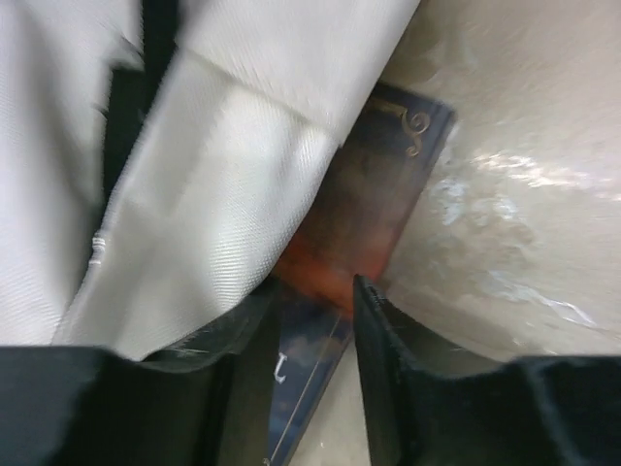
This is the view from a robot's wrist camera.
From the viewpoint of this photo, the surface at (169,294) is 112 mm away.
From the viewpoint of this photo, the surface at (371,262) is 166 mm away.
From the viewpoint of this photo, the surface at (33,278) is 99 mm away.
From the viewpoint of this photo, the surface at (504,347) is 164 mm away.
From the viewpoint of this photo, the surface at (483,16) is 161 mm away.
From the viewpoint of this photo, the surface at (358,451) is 193 mm away.
